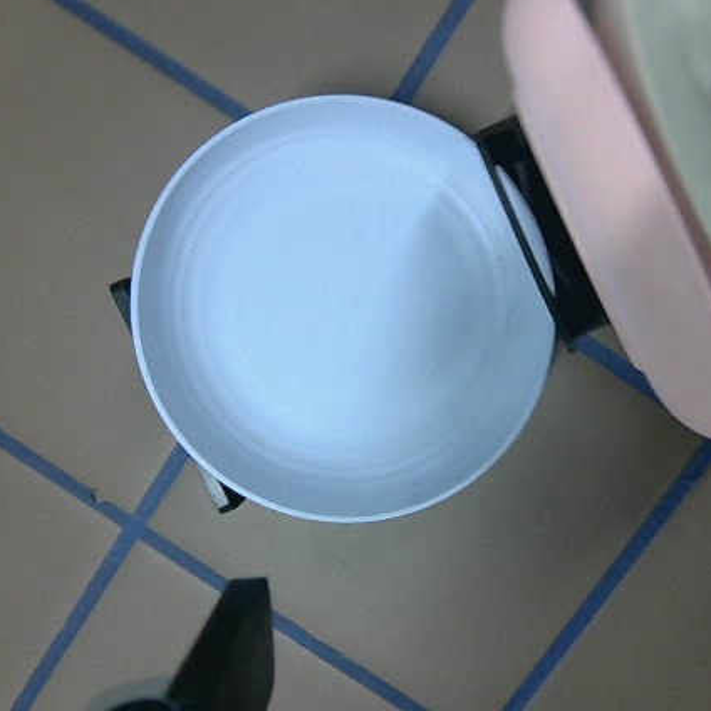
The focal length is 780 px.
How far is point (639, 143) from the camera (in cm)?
21.4
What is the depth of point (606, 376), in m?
0.430
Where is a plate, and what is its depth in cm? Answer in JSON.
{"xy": [344, 329], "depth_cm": 40.5}
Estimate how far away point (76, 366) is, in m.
0.448
